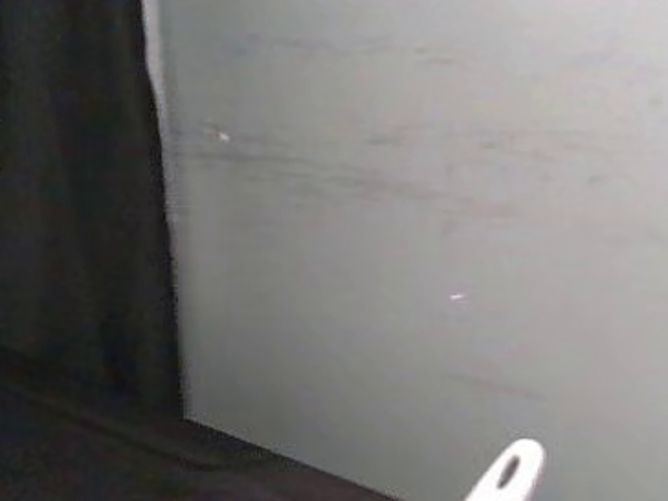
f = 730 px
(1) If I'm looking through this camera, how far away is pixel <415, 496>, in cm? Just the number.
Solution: 84.8
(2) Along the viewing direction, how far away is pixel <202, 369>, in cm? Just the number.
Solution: 102.7
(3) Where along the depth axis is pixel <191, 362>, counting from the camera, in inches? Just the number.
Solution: 40.6
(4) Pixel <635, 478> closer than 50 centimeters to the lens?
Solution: no
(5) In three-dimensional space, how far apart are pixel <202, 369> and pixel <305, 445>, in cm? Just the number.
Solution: 19.1
